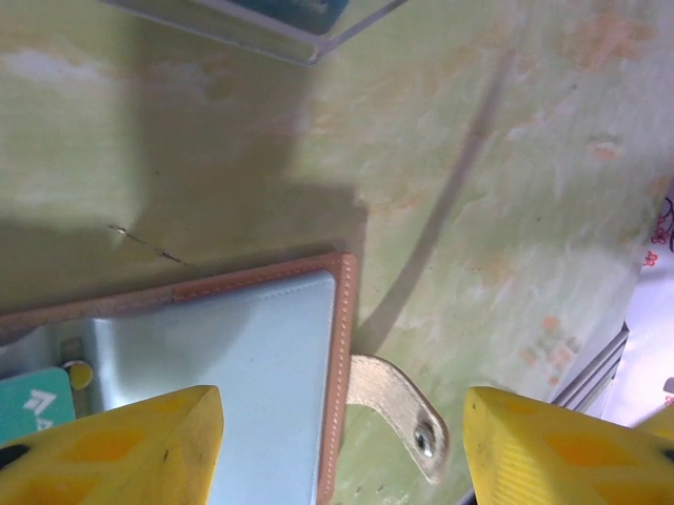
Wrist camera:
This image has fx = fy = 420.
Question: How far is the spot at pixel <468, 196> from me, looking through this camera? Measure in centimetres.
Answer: about 17.7 cm

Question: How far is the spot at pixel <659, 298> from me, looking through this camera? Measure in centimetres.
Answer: about 52.7 cm

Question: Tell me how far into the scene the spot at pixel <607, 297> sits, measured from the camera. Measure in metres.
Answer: about 0.419 m

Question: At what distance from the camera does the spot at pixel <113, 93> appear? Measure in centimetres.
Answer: about 7.9 cm

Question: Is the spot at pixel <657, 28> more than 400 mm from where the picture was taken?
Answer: no

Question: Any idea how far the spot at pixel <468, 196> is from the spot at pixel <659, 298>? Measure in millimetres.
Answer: about 509 mm

